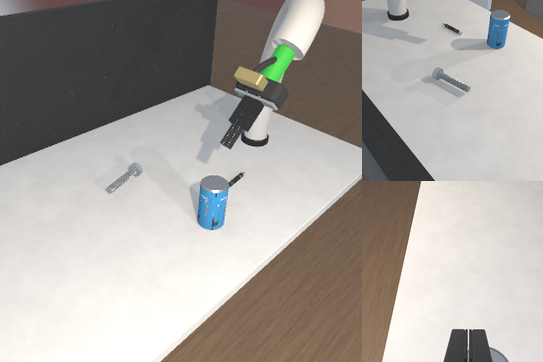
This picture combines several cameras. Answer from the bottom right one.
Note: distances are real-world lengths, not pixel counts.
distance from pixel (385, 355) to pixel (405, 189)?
approx 227.3cm

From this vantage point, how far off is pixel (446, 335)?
Estimated at 36.4cm.

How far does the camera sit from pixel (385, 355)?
Around 35.1cm.

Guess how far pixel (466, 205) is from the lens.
Roughly 67.0cm.

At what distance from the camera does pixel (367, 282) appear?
It's 137.2cm away.

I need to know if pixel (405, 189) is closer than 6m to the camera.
Yes.

